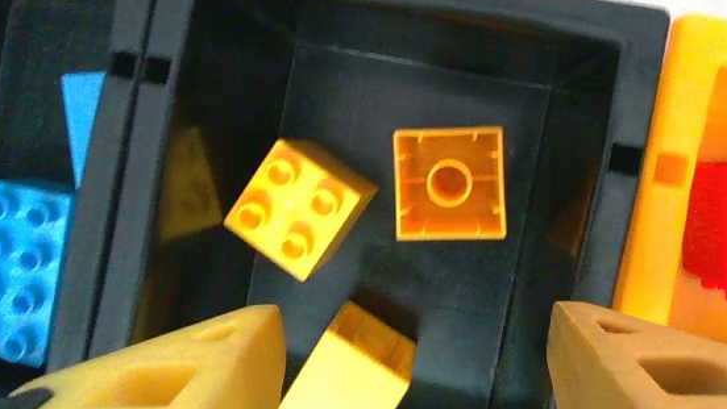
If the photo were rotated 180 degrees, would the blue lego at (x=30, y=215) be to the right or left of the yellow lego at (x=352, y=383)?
right

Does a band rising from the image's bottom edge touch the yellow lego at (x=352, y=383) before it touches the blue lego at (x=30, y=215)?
yes

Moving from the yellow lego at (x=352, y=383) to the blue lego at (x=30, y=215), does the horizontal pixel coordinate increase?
no

